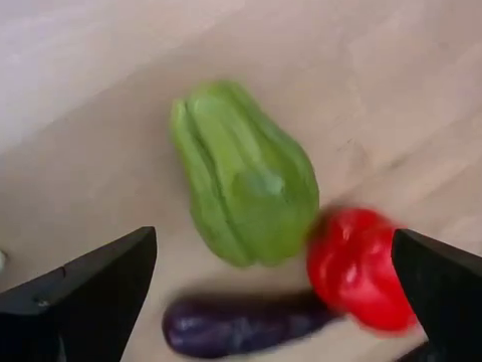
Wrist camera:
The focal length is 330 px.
1. With the origin at the purple eggplant and x increasing to the right in the image, is the red pepper @ <358, 266>'s x coordinate positive or negative? Format: JSON
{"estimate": "positive"}
2. When passing the purple eggplant over to the red pepper @ <358, 266>, does the object travel leftward in the photo? Format: JSON
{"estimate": "no"}
3. Turn the image upside down: which of the red pepper @ <358, 266> or the purple eggplant would now appear lower? Format: JSON
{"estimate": "the red pepper"}
